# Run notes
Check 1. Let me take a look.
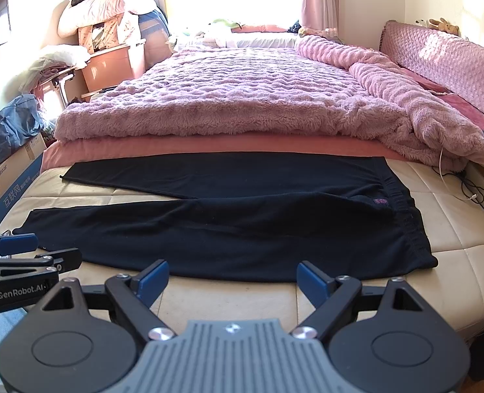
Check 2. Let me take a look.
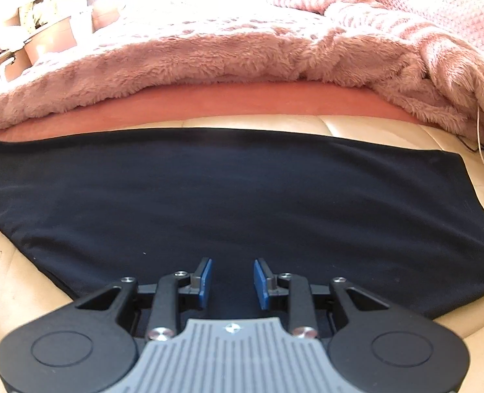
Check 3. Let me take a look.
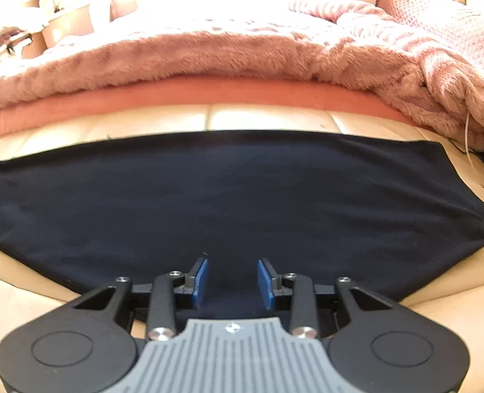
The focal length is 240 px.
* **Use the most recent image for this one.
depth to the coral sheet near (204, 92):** 38.2 cm
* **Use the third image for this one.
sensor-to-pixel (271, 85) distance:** 39.9 cm
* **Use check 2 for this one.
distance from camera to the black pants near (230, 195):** 20.6 cm
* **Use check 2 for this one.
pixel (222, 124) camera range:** 30.8 cm
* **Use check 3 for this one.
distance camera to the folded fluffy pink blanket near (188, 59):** 37.4 cm
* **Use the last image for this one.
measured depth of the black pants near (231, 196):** 22.3 cm
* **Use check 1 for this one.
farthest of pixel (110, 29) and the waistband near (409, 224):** pixel (110, 29)
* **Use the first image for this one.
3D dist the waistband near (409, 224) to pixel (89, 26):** 228.6 cm
